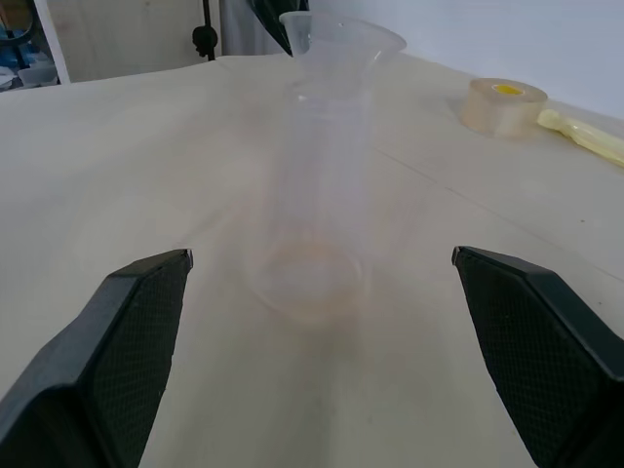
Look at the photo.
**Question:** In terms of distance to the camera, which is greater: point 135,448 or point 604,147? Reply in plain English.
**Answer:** Of point 135,448 and point 604,147, the one sitting further away is point 604,147.

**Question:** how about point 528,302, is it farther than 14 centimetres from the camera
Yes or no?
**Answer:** No.

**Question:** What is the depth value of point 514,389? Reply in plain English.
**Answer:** From the viewpoint of this photo, point 514,389 is 7.4 centimetres away.

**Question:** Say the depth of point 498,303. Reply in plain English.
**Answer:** The camera sees point 498,303 at a depth of 8.0 centimetres.

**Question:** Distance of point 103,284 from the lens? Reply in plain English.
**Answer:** The estimated depth of point 103,284 from the camera is 7.2 centimetres.

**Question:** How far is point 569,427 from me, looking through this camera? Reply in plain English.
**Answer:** Relative to the camera, point 569,427 sits at a depth of 6.0 centimetres.

